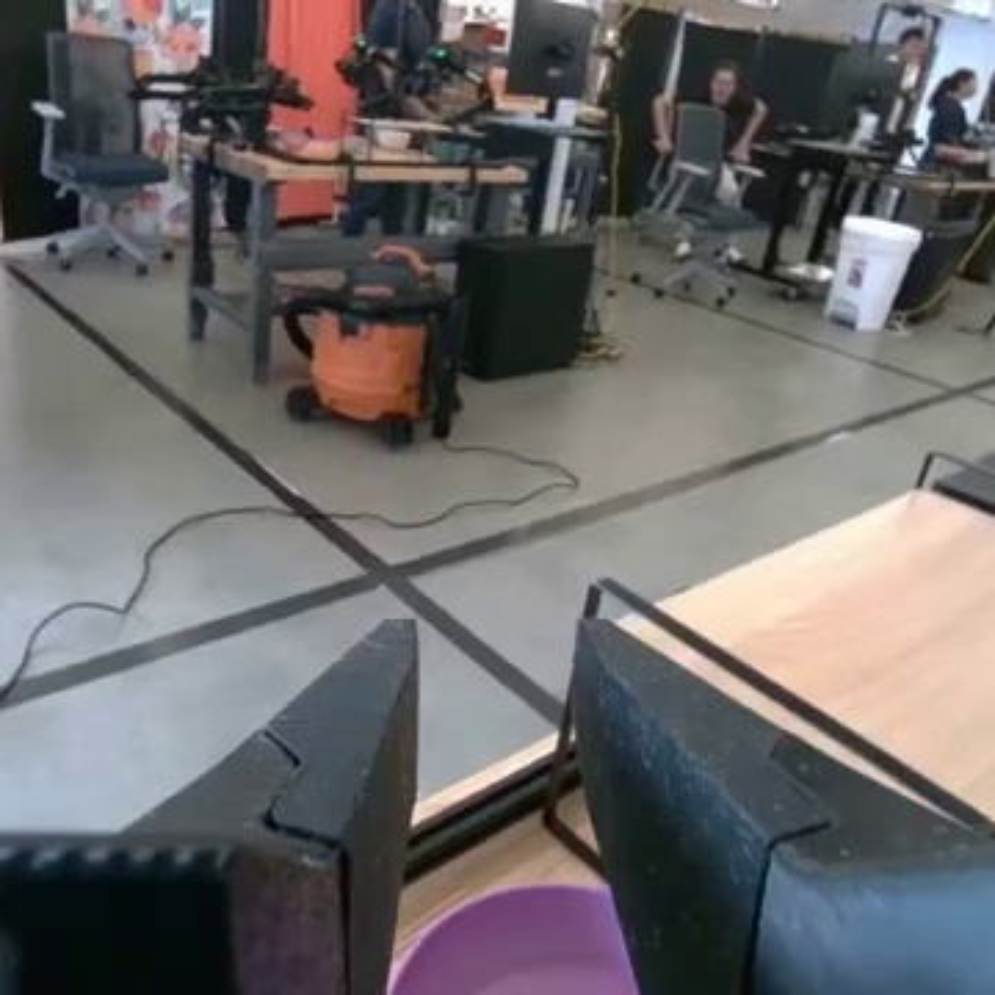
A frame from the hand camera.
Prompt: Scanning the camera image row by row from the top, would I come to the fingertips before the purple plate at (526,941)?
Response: yes

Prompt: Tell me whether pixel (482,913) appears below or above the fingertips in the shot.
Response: below

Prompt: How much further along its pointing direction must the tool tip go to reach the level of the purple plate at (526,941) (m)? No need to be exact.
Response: 0.26

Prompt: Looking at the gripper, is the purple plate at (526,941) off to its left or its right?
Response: right

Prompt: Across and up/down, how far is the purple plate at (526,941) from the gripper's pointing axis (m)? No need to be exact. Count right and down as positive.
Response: 0.04, 0.31

